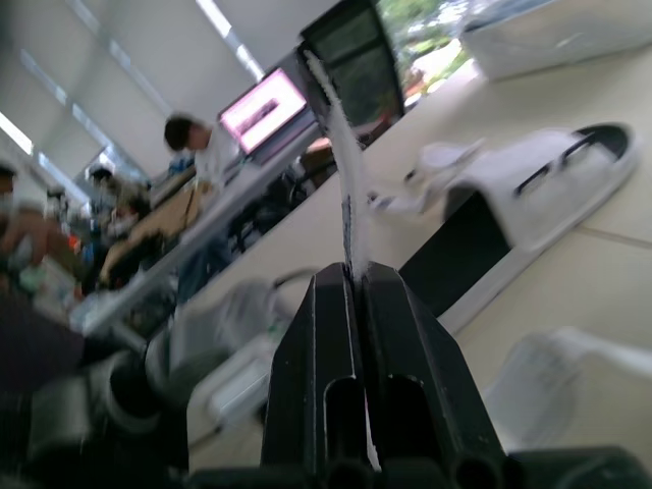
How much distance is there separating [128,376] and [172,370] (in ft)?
0.16

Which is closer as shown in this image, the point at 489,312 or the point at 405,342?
the point at 405,342

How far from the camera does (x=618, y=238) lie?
28.4 cm

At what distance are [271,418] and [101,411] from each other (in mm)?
330

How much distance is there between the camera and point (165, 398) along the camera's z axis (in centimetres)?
32.6

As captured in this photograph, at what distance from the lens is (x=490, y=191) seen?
0.30m

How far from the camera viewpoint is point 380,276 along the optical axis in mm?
81

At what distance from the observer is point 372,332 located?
0.225 feet

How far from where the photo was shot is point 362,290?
3.20 inches

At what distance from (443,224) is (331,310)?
318 mm

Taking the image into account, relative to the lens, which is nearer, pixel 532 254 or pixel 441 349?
pixel 441 349

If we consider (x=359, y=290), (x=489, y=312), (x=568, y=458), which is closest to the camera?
(x=568, y=458)

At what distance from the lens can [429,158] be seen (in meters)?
0.49

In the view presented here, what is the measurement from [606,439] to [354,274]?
8.00 inches

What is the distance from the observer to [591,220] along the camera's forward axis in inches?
12.22

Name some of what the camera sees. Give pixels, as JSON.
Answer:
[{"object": "thin white strap", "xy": [346, 183]}]

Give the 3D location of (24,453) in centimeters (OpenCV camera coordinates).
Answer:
(-22.7, 15.6, 29.8)

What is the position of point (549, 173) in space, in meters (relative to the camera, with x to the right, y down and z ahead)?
(0.176, -0.057, 0.308)
